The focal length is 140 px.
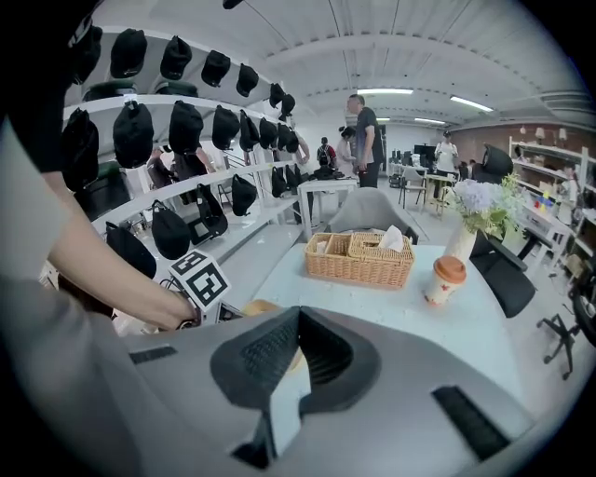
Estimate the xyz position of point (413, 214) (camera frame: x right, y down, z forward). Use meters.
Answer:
(2.198, -0.462, 2.298)

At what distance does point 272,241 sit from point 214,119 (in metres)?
1.356

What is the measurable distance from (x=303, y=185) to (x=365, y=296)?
1379 mm

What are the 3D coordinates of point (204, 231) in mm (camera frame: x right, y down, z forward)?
(-620, -44, 805)

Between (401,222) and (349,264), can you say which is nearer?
(349,264)

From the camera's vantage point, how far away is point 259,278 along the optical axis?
3.812 feet

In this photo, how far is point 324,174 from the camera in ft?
5.274

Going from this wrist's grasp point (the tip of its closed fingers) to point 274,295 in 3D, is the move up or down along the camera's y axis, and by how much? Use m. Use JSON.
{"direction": "down", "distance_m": 0.116}

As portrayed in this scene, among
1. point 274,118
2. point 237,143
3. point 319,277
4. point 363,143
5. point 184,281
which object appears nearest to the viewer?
point 184,281

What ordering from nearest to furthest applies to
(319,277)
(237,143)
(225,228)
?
(319,277)
(225,228)
(237,143)

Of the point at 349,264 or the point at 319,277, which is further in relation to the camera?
the point at 319,277

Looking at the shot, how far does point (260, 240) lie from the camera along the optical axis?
1766 mm

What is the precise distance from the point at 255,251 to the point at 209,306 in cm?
143.1

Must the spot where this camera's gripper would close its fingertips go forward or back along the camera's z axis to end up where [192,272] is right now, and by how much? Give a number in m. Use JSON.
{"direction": "forward", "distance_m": 0.068}

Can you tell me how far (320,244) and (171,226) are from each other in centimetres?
54.3

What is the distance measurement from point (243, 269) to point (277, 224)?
1.077m

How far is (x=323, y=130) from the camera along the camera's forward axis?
3.870 meters

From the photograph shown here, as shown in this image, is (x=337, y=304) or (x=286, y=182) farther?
(x=286, y=182)

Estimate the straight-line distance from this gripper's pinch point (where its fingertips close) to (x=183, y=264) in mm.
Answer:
200

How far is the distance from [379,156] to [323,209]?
152.4 cm

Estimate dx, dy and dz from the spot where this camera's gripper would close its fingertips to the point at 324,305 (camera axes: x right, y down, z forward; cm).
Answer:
(7.1, 12.3, 24.2)

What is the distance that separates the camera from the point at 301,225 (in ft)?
6.609

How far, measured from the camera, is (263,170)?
1027 mm

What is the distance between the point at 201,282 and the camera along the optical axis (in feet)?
0.596

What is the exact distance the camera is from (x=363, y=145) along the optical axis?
1328mm

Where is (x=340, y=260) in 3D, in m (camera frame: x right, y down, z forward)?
(0.111, 0.061, 0.380)

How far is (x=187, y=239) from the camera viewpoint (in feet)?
1.555
